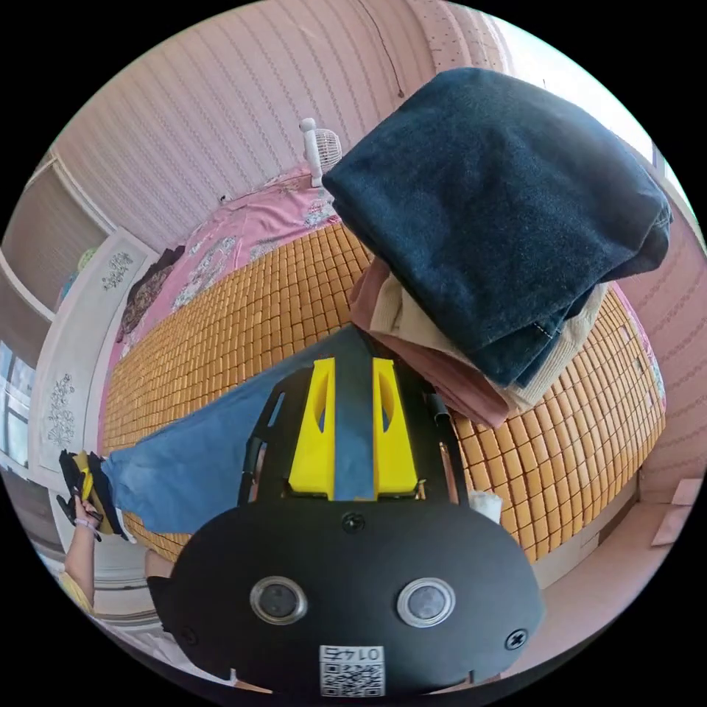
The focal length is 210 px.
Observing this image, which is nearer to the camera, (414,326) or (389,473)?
(389,473)

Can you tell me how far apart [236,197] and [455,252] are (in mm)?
1625

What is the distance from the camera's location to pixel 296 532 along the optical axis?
0.134ft

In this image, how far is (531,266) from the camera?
0.289 ft

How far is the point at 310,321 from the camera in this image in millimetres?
370

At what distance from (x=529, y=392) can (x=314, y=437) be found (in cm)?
17.0

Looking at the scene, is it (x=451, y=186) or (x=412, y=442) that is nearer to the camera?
(x=412, y=442)

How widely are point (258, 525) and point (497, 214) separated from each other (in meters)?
0.189

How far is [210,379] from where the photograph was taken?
388 mm

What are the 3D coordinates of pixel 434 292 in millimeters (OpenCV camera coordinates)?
(52, -45, 127)

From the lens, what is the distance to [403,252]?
0.132 m

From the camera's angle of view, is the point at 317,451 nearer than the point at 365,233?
Yes

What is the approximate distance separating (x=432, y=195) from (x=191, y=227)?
1.857m

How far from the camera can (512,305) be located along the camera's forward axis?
99mm

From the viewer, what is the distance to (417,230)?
0.414 ft

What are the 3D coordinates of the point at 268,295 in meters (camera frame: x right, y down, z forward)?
(-0.199, -0.150, 0.434)

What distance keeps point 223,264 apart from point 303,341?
0.536 m

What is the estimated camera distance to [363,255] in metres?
0.411

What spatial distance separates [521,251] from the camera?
90 millimetres

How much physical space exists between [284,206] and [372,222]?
2.540ft

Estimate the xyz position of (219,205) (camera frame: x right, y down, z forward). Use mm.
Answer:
(-987, -1121, 1042)

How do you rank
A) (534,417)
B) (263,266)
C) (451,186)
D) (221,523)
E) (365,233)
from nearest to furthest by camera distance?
(221,523)
(451,186)
(365,233)
(534,417)
(263,266)

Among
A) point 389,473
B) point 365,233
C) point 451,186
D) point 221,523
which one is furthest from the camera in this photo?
point 365,233
